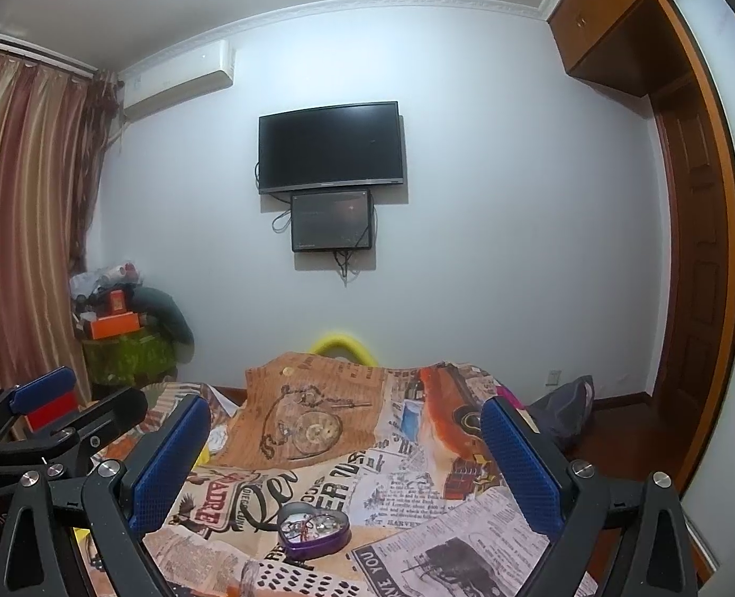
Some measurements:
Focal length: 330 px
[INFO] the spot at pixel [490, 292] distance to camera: 158 centimetres
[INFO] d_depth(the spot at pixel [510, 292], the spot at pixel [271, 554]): 126 centimetres
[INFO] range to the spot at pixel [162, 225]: 167 centimetres
